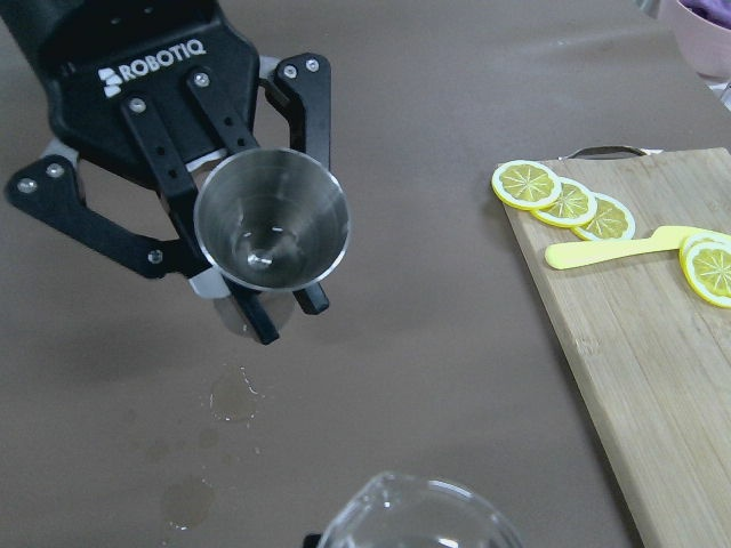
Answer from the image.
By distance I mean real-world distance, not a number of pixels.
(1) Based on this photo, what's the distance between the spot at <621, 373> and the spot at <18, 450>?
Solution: approx. 38.9 cm
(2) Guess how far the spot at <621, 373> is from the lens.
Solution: approx. 36.2 cm
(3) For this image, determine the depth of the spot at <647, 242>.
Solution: approx. 42.2 cm
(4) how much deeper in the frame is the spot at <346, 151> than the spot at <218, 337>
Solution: approx. 11.8 cm
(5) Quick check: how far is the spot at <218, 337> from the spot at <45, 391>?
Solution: approx. 11.2 cm
